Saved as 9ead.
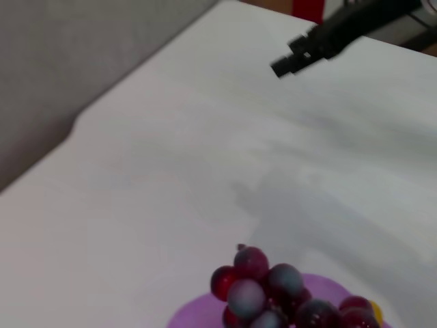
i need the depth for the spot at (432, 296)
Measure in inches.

15.6 inches

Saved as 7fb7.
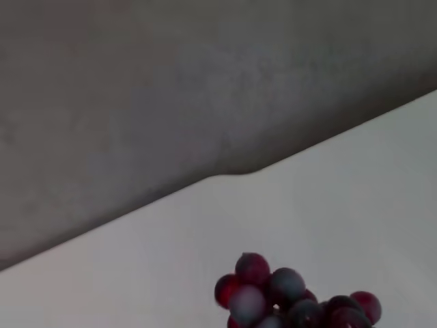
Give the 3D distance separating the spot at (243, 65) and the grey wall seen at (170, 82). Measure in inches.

3.0 inches

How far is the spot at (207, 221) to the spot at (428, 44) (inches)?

12.9 inches

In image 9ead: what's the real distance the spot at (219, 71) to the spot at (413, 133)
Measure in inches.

11.5 inches

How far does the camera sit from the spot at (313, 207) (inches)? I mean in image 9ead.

18.7 inches

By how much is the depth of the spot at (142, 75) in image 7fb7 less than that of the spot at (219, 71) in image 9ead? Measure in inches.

11.2 inches

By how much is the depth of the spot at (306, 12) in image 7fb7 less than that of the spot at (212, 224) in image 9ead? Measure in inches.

2.8 inches

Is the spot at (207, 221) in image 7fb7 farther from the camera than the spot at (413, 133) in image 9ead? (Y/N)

N

